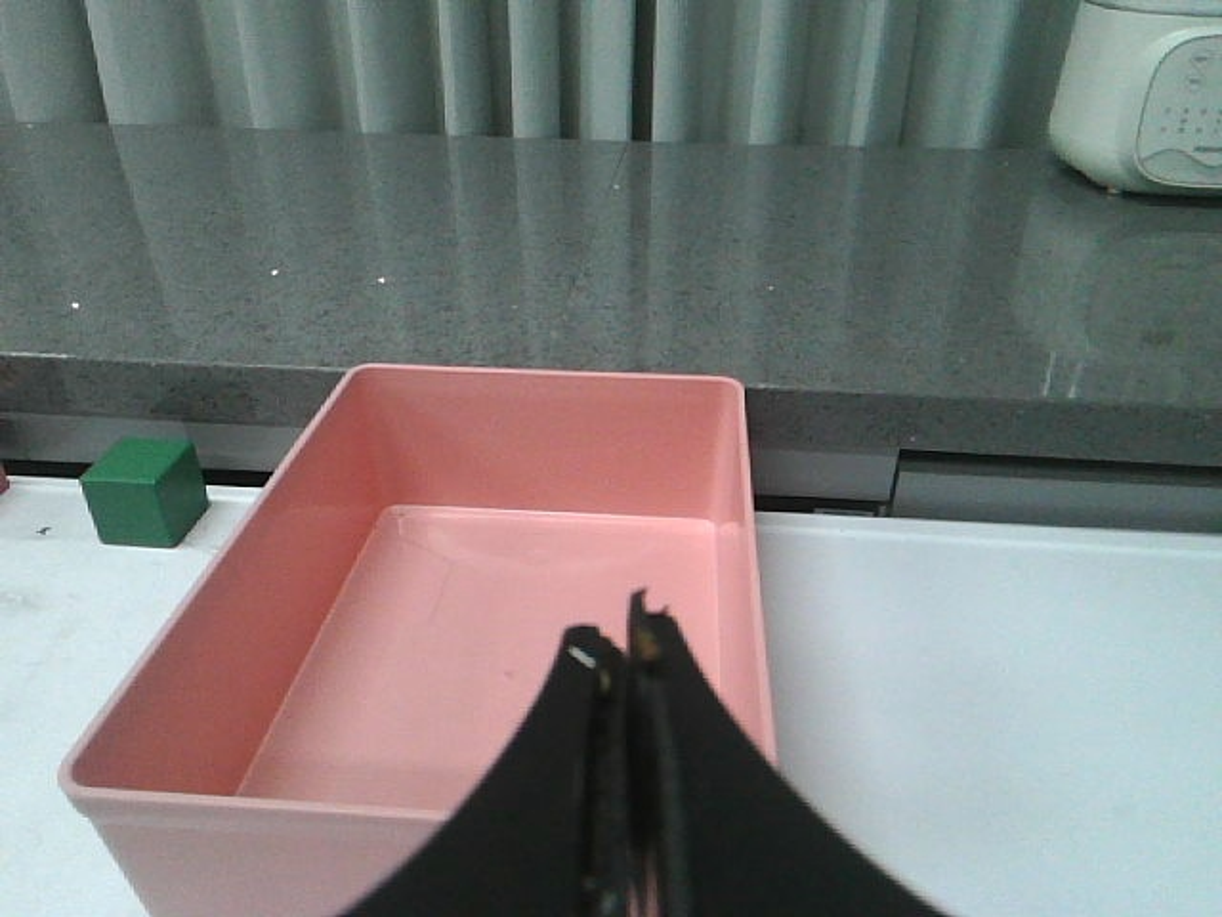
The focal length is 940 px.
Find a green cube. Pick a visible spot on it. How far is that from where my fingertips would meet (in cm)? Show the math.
Where the fingertips would meet: pixel (629, 694), depth: about 11.7 cm
Green cube: pixel (146, 495), depth: about 56.9 cm
Forward = object depth - fingertip depth = 56.9 - 11.7 = 45.2 cm
Right of the fingertips: about -27.9 cm
Down from the fingertips: about 0.4 cm
Distance = sqrt(forward^2 + right^2 + down^2) = sqrt(45.2^2 + (-27.9)^2 + 0.4^2) = 53.1 cm
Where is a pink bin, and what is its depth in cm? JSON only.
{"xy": [340, 677], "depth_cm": 48.6}
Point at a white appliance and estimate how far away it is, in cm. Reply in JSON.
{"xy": [1135, 123], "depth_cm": 85.9}
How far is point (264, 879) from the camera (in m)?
0.327
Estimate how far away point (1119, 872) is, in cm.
39.8
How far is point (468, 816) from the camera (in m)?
0.074
